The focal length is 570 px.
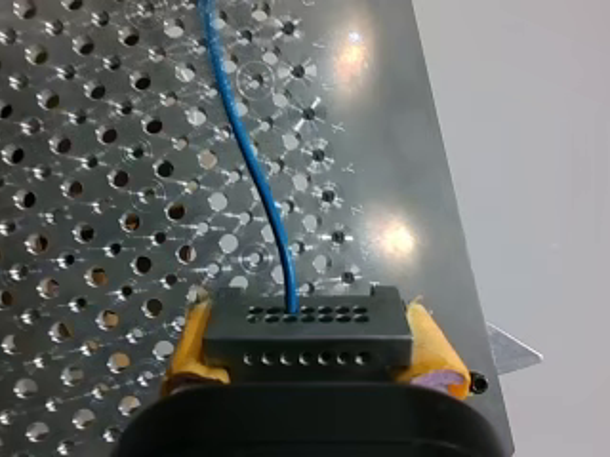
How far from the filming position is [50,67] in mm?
251

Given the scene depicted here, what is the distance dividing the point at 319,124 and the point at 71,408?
16.9 cm

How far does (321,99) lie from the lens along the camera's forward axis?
270 millimetres

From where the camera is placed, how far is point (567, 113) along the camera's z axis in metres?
0.302

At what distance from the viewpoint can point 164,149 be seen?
25.8 cm

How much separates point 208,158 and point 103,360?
102 millimetres

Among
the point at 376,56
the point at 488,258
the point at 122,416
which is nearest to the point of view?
the point at 122,416

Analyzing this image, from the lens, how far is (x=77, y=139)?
0.827 feet

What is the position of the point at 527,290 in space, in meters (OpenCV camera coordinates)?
(0.116, 0.033, 0.303)

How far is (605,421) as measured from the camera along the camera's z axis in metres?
0.311

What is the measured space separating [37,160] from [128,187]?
4.0 centimetres

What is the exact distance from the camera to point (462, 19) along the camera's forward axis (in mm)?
289

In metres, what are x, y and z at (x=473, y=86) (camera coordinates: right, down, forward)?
(0.085, -0.071, 0.292)

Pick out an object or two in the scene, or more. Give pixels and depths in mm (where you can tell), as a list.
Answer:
- perforated worktop (35, 191): 249 mm
- black connector (307, 320)
- blue cable (258, 179)

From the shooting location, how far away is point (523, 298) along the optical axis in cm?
30.2

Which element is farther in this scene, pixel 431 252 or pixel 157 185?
pixel 431 252

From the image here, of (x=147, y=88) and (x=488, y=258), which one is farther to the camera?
(x=488, y=258)
